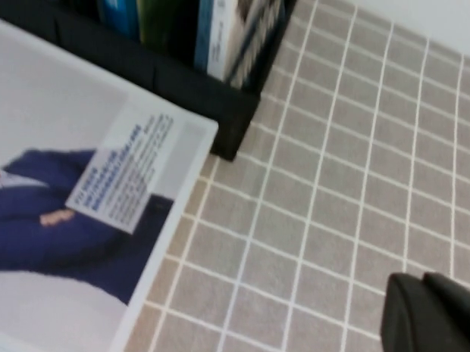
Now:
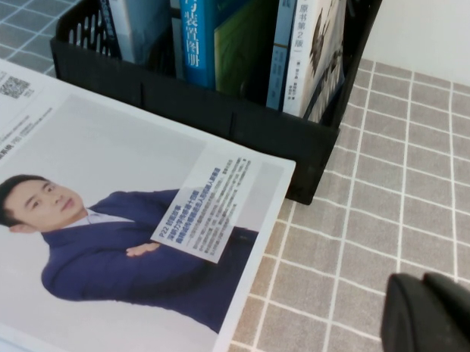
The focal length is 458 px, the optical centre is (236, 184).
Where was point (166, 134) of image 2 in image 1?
[84, 82]
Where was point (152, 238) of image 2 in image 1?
[67, 204]
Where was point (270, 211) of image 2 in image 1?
[188, 177]
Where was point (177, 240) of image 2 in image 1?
[93, 207]
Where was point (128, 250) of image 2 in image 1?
[41, 217]
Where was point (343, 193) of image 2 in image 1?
[267, 150]
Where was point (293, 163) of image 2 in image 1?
[216, 124]
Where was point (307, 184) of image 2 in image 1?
[229, 144]
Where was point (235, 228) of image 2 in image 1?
[152, 195]
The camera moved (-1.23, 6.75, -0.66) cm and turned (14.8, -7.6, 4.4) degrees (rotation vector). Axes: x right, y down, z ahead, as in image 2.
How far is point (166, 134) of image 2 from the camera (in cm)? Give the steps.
Match in image 1: (84, 82)
Lens distortion: small
Without the rotation = (84, 82) rotated by (-14.8, 7.6, -4.4) degrees = (149, 212)
Disparity in y = 212 − 134 = 78 px
Pixels from centre = 212 − 184 = 28 px
Depth = (focal length × move down − pixels from centre × move ahead) ÷ disparity = (458 × 6.75 − 28 × (-0.66)) ÷ 78 = (3091.5 − (-18.48)) ÷ 78 = 3109.98 ÷ 78 = 39.9 cm
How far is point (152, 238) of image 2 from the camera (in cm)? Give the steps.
Match in image 1: (67, 204)
Lens distortion: small
Without the rotation = (67, 204) rotated by (-14.8, 7.6, -4.4) degrees = (134, 334)
Disparity in y = 334 − 238 = 96 px
Pixels from centre = 334 − 184 = 150 px
Depth = (focal length × move down − pixels from centre × move ahead) ÷ disparity = (458 × 6.75 − 150 × (-0.66)) ÷ 96 = (3091.5 − (-99)) ÷ 96 = 3190.5 ÷ 96 = 33.2 cm
